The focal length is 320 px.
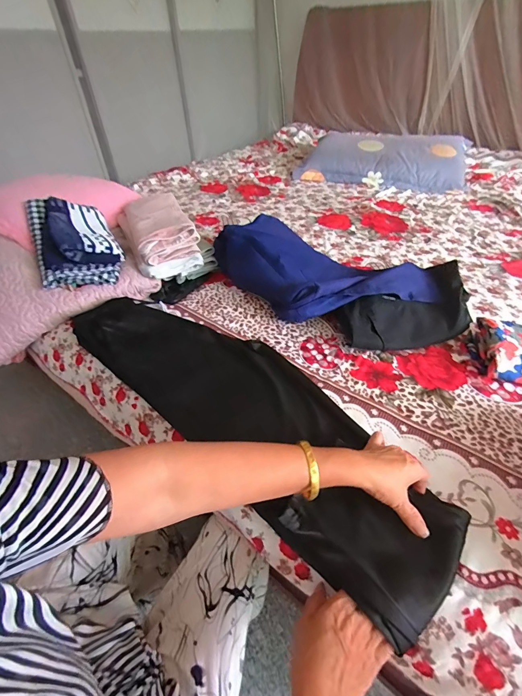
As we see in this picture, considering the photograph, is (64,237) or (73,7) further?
(73,7)

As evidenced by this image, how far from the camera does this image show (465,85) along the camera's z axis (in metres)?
1.351

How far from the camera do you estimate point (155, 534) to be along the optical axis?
59.3 centimetres

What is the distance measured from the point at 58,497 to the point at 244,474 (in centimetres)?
15.1

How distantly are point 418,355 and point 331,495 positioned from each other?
0.343 meters

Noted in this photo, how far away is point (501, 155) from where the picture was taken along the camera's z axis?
1.348 meters

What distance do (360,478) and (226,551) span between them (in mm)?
229

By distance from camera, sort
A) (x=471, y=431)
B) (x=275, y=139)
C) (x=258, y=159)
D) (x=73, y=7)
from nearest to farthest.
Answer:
(x=471, y=431) → (x=73, y=7) → (x=258, y=159) → (x=275, y=139)

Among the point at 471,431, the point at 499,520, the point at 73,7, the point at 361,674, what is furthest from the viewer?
the point at 73,7

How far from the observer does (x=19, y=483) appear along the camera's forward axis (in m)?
0.200

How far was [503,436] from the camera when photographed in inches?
18.87

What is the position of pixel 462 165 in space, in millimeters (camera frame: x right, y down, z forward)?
(797, -720, 1248)

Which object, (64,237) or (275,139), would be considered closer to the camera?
(64,237)

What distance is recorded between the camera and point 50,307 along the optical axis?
0.649 metres

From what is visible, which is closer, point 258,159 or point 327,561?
point 327,561

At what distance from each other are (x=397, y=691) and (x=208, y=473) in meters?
0.623

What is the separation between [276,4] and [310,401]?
205.1 centimetres

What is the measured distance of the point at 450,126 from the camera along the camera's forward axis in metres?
1.463

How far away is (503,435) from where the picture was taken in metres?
0.481

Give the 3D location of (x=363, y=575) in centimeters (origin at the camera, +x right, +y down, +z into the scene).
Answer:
(11.2, 24.8, 34.4)

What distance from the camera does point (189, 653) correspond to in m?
0.372

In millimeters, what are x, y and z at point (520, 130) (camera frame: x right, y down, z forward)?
(1110, -931, 1351)

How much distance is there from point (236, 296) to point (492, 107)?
1.528 m
